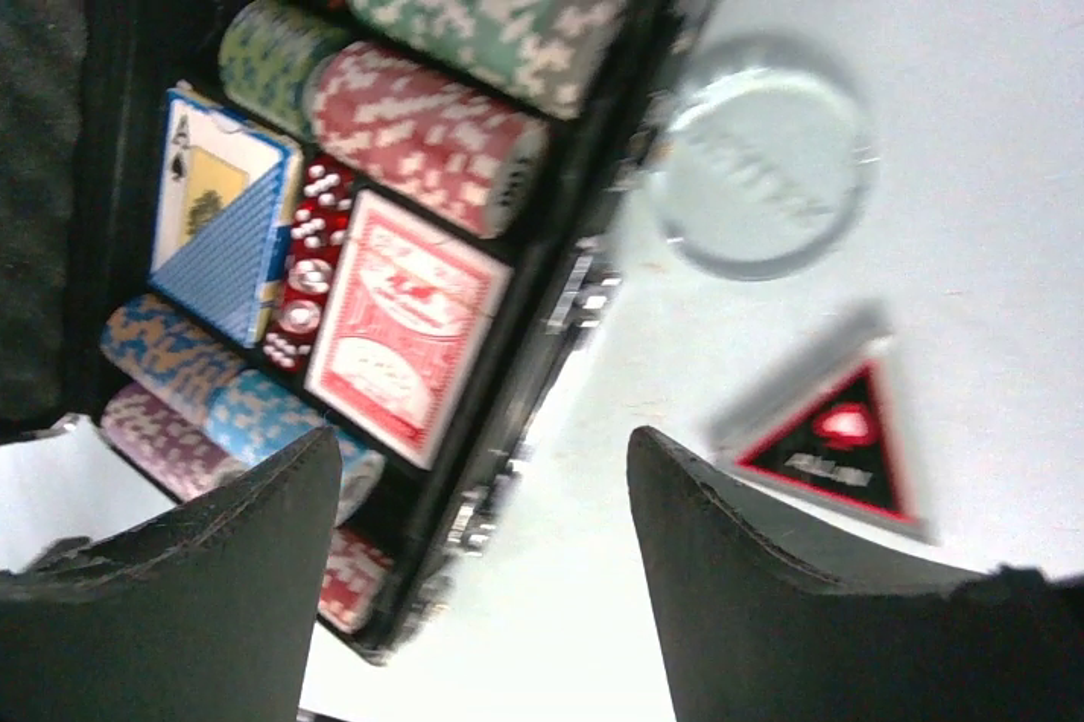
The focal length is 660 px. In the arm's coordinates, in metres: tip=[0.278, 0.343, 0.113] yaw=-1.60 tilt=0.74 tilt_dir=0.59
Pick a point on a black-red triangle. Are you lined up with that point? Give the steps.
Black-red triangle: at (826, 455)
Going straight down, the gripper lands at: (622, 335)
Gap right in the image: about 0.071 m
Gap up in the image: about -0.032 m
Image right, in the arm's axes = (cos(yaw), sin(yaw)) = (cos(-1.60), sin(-1.60)) = (-0.029, -1.000)
Image up, in the arm's axes = (-sin(yaw), cos(yaw)) = (1.000, -0.029)
Move = gap right * image right + gap up * image up = 0.071 * (-0.029, -1.000) + (-0.032) * (1.000, -0.029) = (-0.034, -0.070) m
Goal = tip + move = (0.278, 0.343) + (-0.034, -0.070) = (0.244, 0.273) m
Distance to move = sqrt((-0.034)^2 + (-0.070)^2) = 0.078 m
Lined up (within 0.02 m)? 0.078 >= 0.02, so no
